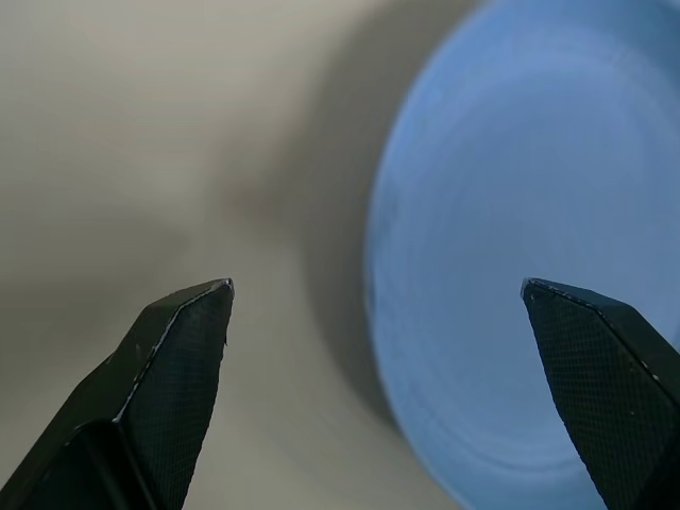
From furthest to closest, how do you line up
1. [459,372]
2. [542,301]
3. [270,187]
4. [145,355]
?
[459,372] > [270,187] > [542,301] > [145,355]

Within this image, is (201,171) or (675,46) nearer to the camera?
(201,171)

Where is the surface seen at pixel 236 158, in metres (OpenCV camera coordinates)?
(-0.028, -0.027, 0.115)

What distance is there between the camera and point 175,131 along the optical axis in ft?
0.36

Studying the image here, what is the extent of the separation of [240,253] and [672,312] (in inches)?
7.39

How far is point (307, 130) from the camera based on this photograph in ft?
0.41

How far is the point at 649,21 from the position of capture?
0.16 m

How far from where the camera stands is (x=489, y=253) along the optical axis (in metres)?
0.15

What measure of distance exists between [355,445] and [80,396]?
88mm

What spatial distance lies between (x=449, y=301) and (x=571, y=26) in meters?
0.12

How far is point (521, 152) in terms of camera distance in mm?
153

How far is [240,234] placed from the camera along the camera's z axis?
0.381ft

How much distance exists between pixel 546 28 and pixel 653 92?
5.7cm

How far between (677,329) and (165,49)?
22.6 cm

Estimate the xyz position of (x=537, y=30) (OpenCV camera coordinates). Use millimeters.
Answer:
(72, -83, 151)

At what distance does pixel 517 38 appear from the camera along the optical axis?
0.15 metres

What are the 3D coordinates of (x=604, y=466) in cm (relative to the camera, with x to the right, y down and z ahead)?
(4.6, 3.6, 7.1)

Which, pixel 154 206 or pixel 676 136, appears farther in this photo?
pixel 676 136

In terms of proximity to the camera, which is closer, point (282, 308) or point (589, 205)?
point (282, 308)

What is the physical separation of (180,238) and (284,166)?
0.04 m

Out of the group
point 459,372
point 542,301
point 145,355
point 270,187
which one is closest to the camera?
point 145,355

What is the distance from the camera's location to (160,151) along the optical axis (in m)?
0.11

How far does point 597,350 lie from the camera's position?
73 millimetres
